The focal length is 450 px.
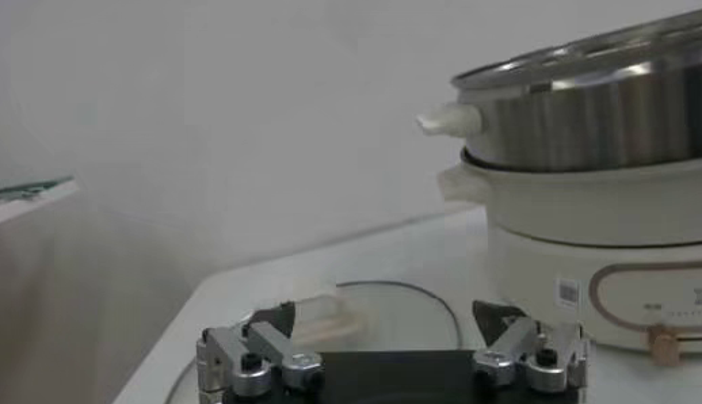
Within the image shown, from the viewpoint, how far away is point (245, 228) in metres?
0.739

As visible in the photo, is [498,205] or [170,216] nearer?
[498,205]

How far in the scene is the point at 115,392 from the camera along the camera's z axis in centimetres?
83.2

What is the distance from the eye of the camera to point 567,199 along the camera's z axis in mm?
304

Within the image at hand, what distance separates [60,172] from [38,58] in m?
0.173

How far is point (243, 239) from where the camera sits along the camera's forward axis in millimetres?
745

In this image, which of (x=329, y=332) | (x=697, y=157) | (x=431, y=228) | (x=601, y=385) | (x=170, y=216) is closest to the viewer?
(x=697, y=157)

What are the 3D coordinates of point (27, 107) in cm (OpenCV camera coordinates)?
(-49.7, -14.5, 69.2)

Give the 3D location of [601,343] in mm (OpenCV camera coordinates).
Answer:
(186, 105, 323)

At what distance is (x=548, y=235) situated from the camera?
12.93 inches

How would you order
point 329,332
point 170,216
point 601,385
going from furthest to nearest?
point 170,216 > point 329,332 > point 601,385

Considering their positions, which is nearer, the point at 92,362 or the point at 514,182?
the point at 514,182

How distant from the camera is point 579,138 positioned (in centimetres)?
28.3

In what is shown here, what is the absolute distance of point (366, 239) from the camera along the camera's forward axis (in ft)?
2.341

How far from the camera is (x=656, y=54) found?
24.5 centimetres

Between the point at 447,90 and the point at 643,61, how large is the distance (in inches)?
17.05

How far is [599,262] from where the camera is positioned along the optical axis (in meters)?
0.301

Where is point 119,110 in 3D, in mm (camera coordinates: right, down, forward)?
(-355, -140, 691)

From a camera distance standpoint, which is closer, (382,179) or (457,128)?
(457,128)

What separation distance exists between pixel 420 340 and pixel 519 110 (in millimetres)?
226

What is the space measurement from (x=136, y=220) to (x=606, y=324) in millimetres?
689

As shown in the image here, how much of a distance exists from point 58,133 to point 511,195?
2.266ft

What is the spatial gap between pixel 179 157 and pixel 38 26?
27.0cm
